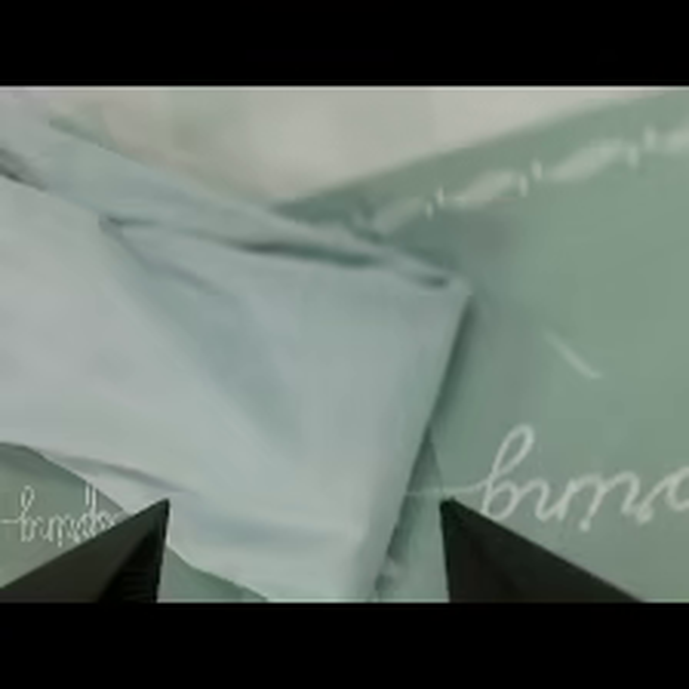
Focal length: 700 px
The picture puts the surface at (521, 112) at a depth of 24.5 cm.
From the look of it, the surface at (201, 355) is 32.2 cm from the camera.
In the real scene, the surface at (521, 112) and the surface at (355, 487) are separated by 15.6 cm, point to point.
